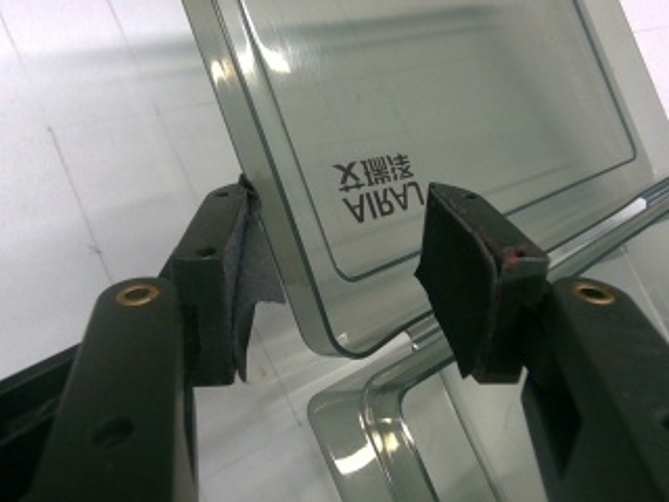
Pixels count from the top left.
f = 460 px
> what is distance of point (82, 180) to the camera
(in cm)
It's about 12.3 cm away.
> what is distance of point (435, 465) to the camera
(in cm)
It's about 14.5 cm away.
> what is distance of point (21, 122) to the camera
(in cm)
It's about 12.1 cm away.
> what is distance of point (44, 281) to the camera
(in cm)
It's about 11.1 cm away.
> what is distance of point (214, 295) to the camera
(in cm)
It's about 7.8 cm away.
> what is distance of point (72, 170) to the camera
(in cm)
It's about 12.2 cm away.
